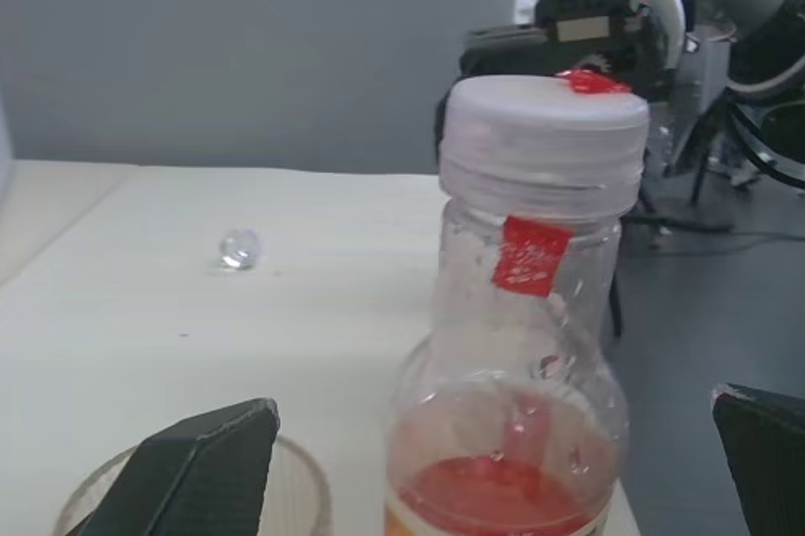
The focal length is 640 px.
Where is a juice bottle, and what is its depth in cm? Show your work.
Location: (509, 432)
Edge pixels: (394, 406), (627, 422)
Span in pixels = √((627 - 394)² + (422 - 406)²) = 234 px
Actual span ≈ 5.9 cm
Depth = focal length · actual span / span in pixels = 640 · 5.9 / 234 = 16.1 cm
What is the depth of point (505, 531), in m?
0.156
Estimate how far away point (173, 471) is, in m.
0.070
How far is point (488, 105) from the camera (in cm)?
12.0
